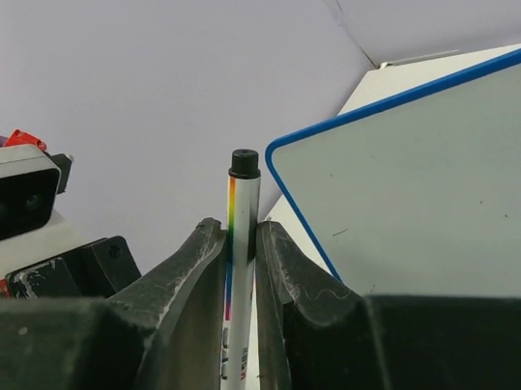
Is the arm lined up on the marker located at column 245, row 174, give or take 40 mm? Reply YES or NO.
YES
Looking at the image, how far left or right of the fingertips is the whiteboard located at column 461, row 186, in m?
0.126 m right
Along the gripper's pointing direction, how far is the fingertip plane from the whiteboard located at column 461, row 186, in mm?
68 mm
